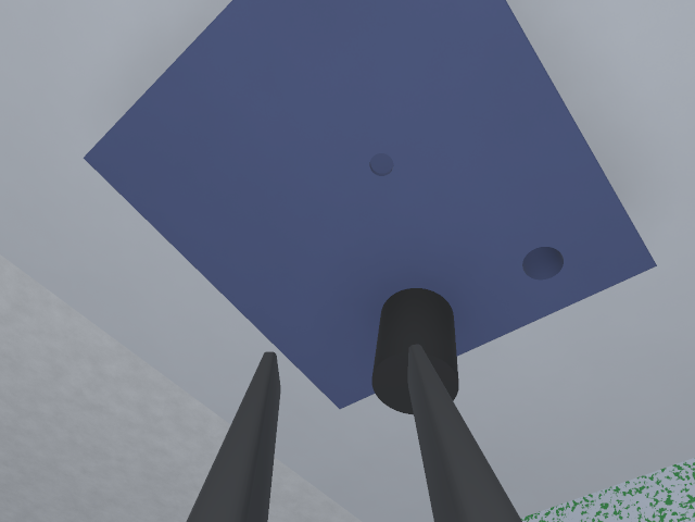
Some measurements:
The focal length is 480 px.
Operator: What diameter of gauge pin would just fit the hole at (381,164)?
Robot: 0.010 m
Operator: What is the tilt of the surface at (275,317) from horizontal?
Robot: 0 deg
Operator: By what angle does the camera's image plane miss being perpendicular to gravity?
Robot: 32 deg
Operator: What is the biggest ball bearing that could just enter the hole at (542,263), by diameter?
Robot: 0.018 m
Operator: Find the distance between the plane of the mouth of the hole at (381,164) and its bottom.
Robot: 0.003 m
